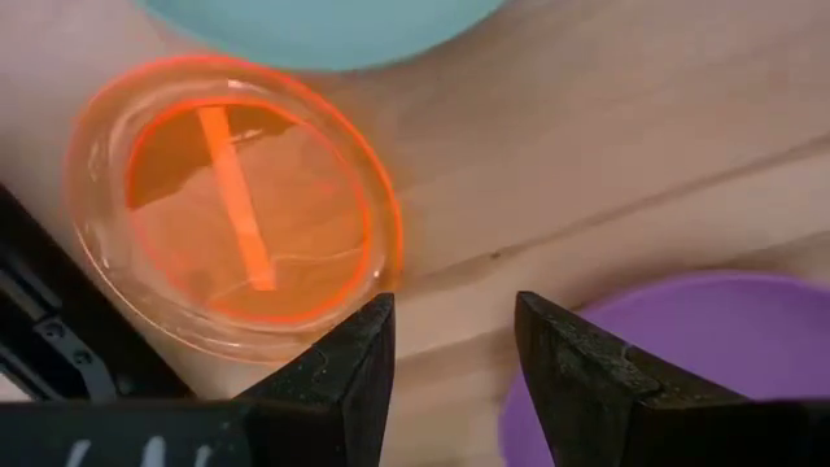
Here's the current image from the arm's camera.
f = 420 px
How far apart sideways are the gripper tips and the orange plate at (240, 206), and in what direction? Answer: Left: 9.5 cm
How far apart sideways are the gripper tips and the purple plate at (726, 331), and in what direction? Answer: Right: 15.5 cm
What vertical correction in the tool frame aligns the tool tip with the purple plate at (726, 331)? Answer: Down: 6.8 cm
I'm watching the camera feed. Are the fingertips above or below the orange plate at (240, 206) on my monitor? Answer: Below
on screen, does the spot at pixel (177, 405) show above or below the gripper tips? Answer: Below
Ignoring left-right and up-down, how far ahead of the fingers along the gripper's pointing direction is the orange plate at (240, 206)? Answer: Roughly 9.6 cm
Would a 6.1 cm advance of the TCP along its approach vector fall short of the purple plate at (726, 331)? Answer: Yes
